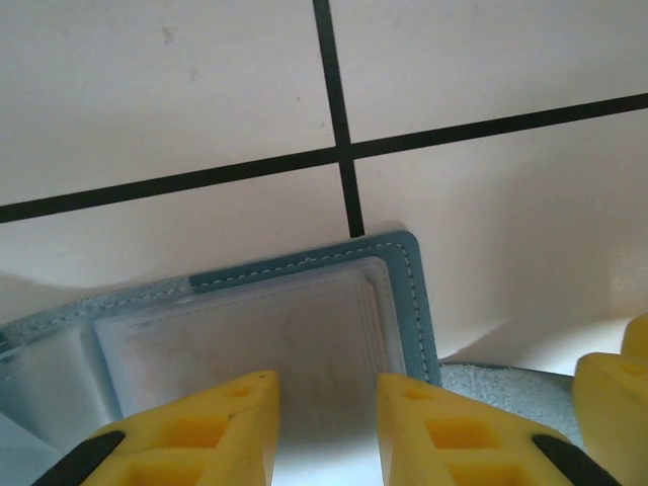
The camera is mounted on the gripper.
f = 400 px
the point at (562, 296) to the point at (221, 154) depth separation - 20 mm
the point at (344, 90) distance from viewpoint - 96 mm
camera depth of the point at (193, 159) - 95 mm
estimated 3D distance, the point at (241, 106) to the point at (344, 90) - 25 mm
closer: the point at (243, 391) or the point at (534, 62) - The point at (243, 391)
